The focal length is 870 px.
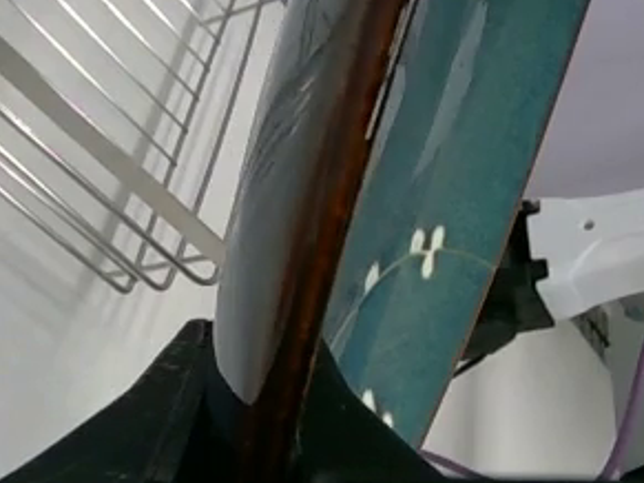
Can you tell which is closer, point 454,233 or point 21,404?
point 454,233

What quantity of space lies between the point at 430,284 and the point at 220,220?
1.183ft

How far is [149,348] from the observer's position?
0.48 metres

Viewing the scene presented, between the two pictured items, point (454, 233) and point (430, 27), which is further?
point (454, 233)

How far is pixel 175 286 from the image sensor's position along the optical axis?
0.52m

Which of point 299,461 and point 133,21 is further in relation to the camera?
point 133,21

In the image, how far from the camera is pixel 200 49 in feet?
1.99

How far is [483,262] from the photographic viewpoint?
0.24m

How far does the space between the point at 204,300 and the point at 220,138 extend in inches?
4.65

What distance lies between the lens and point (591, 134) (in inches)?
32.20

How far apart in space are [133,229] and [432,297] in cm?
29.9

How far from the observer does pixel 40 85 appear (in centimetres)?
34.4

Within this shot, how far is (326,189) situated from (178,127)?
1.575ft

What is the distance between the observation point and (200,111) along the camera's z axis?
0.59 m

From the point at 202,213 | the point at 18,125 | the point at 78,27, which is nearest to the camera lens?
the point at 18,125

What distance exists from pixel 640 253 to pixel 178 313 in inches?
10.68

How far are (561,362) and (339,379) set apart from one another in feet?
3.21

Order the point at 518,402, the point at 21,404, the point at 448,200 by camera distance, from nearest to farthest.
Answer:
the point at 448,200 < the point at 21,404 < the point at 518,402

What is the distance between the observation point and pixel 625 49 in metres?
0.75

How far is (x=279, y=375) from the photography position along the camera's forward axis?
0.10 meters

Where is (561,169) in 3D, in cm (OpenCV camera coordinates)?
(23.1, -7.0, 85.2)

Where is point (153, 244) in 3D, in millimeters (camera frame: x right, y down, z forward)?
(-96, 2, 491)

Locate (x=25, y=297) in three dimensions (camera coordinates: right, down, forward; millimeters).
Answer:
(-147, 28, 421)
